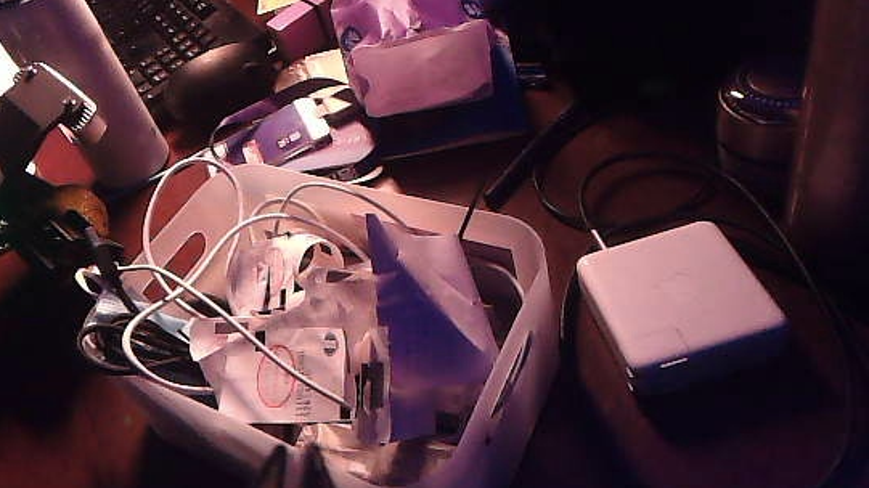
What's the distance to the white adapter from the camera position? 36.9 cm.
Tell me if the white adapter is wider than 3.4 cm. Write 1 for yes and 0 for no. 1
